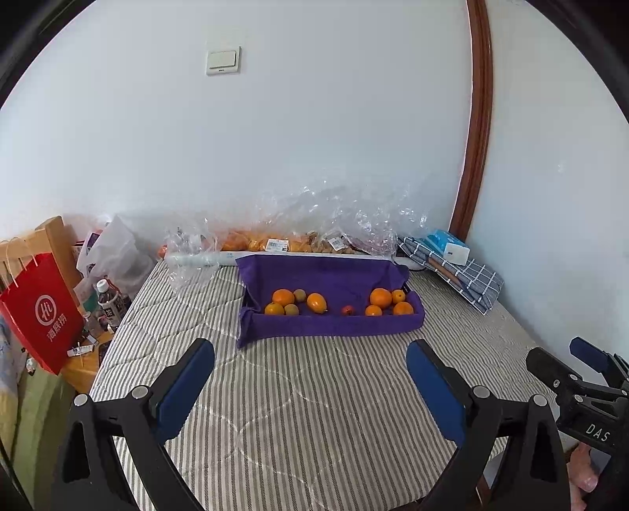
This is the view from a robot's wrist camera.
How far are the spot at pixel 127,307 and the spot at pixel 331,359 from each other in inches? 21.0 inches
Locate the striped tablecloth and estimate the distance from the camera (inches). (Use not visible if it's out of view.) 307,413, 10.7 inches
